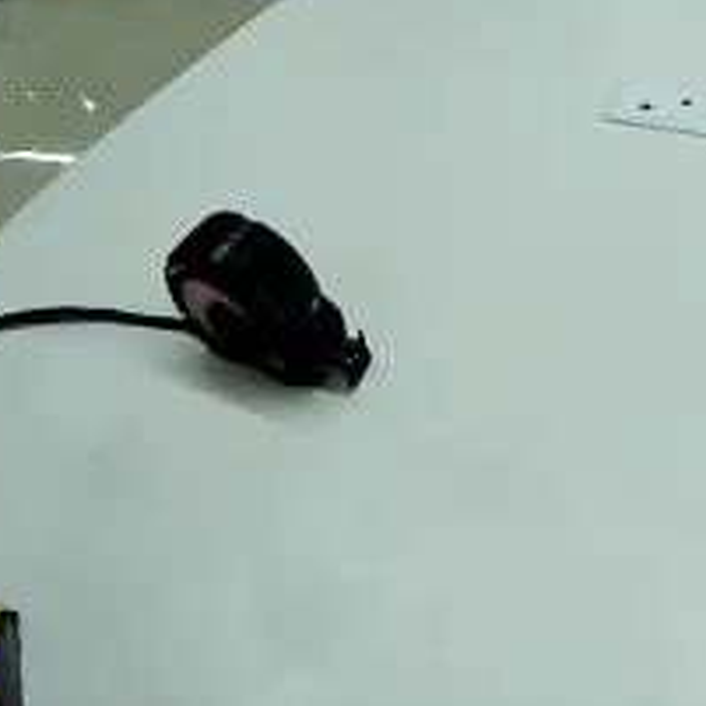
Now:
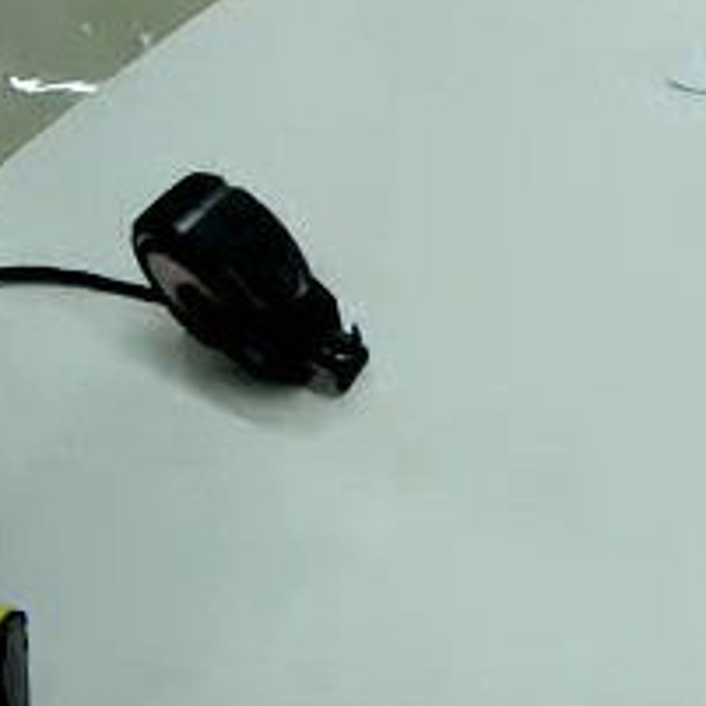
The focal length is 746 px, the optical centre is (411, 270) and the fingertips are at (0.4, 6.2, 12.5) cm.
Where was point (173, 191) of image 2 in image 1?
[201, 228]
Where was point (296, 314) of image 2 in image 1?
[312, 323]
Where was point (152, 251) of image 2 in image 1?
[186, 278]
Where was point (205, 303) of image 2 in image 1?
[234, 319]
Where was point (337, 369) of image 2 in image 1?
[347, 370]
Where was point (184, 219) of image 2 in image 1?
[216, 250]
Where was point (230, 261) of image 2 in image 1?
[257, 282]
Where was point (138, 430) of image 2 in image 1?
[169, 444]
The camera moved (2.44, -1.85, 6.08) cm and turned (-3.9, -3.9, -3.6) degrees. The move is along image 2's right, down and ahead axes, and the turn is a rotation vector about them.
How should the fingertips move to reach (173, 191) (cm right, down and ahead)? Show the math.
Same point in image 1: (201, 228)
Lens distortion: small
Without the rotation = (201, 228) rotated by (3.9, 3.9, 3.6) degrees = (258, 166)
Parallax in x = 258 - 173 = 85 px
Pixels from centre = 258 - 411 = -153 px
Depth = (focal length * move right - pixels from centre * move ahead) / parallax = (746 * 2.44 - (-153) * 6.08) / 85 = (1820.24 - (-930.24)) / 85 = 2750.48 / 85 = 32.4 cm
Right of the camera ≈ -10.7 cm
Down from the camera ≈ -3.6 cm
Offset = (right, down, depth) - fingertips = (-10.7, -3.6, 32.4) - (0.4, 6.2, 12.5) = (-11.1, -9.8, 19.9) cm
Would the fingertips close on that exact spot? no
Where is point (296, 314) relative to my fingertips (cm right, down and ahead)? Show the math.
Same point in image 1: (312, 323)
Lens distortion: small
Without the rotation = (312, 323) rotated by (3.9, 3.9, 3.6) degrees = (362, 267)
Parallax in x = 362 - 296 = 66 px
Pixels from centre = 362 - 411 = -49 px
Depth = (focal length * move right - pixels from centre * move ahead) / parallax = (746 * 2.44 - (-49) * 6.08) / 66 = (1820.24 - (-297.92)) / 66 = 2118.16 / 66 = 32.1 cm
Right of the camera = (x - centre x) * depth / focal length = (296 - 411) * 32.1 / 746 = -4.9 cm
Down from the camera = (y - centre y) * depth / focal length = (314 - 270) * 32.1 / 746 = 1.9 cm
Offset = (right, down, depth) - fingertips = (-4.9, 1.9, 32.1) - (0.4, 6.2, 12.5) = (-5.3, -4.3, 19.6) cm
Would the fingertips close on that exact spot? no
